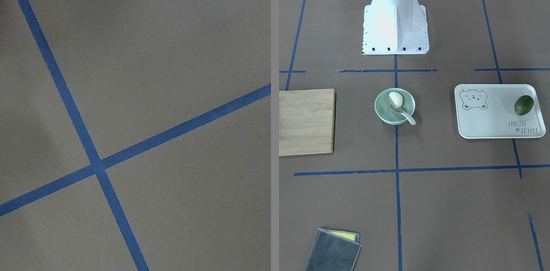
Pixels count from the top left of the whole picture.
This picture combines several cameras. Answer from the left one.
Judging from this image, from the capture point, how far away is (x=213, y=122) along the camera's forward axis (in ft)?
1.250

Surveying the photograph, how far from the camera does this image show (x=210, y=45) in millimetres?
387

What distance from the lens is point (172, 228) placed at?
374 mm

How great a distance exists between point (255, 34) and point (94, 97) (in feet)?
0.543

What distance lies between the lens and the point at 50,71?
39.0 centimetres

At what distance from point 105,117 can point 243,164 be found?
13.7 cm

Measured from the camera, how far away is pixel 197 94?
0.384 metres

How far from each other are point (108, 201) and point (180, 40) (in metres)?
0.168

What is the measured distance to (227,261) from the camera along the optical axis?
37.0 centimetres

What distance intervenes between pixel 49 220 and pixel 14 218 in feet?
0.111

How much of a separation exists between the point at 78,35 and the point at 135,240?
0.667 ft

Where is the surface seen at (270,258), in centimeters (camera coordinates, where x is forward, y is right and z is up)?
(36.9, 12.5, -11.4)

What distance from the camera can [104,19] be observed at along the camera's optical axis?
0.392 m

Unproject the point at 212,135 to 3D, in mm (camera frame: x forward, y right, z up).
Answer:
(380, 73, 0)

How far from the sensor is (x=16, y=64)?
391mm

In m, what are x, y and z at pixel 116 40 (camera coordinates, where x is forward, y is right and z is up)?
(0.390, -0.019, 0.091)

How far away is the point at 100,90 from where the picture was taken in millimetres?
387

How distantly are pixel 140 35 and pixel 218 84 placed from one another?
0.088 m
